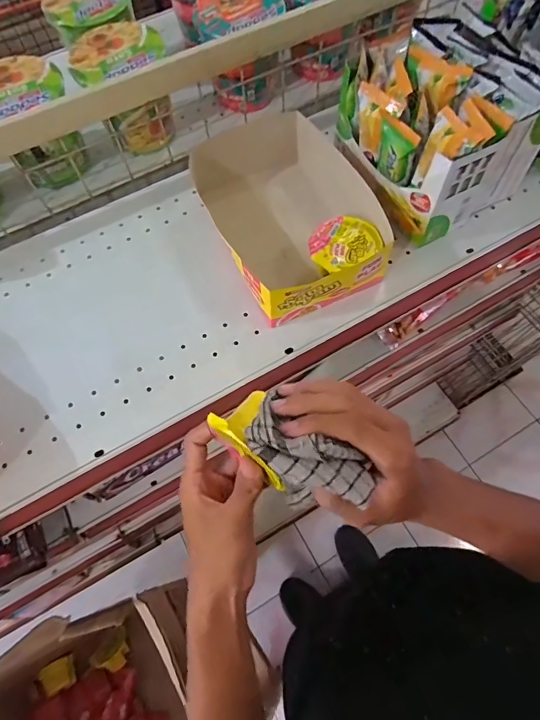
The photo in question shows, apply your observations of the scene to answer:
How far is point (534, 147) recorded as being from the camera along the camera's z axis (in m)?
0.455

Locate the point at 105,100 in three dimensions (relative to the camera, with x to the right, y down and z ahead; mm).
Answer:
(-187, -295, 486)

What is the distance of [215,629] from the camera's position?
1.111ft

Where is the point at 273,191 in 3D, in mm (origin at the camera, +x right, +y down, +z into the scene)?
(4, -211, 538)

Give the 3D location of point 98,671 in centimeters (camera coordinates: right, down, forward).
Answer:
(-31.9, 57.9, 83.5)

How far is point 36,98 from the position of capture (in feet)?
1.532

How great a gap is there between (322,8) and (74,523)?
2.349ft

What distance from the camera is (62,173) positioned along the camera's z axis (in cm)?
53.8

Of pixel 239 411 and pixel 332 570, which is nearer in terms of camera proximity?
pixel 239 411

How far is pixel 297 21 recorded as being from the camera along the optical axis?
49.5 cm

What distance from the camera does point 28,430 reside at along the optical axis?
1.409 ft

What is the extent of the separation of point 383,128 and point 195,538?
0.411 m

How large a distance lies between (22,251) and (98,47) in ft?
0.821

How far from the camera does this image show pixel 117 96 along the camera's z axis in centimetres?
48.7

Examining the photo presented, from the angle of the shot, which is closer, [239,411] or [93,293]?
[239,411]

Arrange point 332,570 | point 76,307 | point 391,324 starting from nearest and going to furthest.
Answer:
point 76,307 → point 391,324 → point 332,570

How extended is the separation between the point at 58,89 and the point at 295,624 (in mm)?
1365

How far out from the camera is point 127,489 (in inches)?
23.43

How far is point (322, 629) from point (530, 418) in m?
0.950

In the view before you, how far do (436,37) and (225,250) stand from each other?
315 millimetres

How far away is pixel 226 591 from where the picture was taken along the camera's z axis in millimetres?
345

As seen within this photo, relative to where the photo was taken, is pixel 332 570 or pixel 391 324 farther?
pixel 332 570

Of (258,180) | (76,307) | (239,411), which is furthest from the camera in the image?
(258,180)
